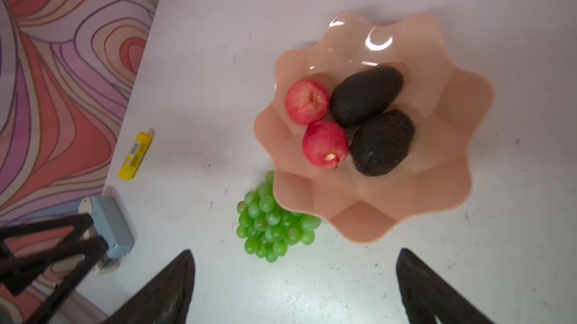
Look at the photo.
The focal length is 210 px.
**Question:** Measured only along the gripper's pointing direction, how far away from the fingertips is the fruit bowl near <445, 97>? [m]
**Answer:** about 0.166 meters

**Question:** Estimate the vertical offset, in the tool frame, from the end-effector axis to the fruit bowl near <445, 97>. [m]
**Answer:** up 0.021 meters

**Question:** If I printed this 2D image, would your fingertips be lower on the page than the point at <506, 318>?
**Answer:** no

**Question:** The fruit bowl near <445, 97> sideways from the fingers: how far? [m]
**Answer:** right 0.172 meters

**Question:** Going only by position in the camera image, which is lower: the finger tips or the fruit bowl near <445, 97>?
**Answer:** the finger tips

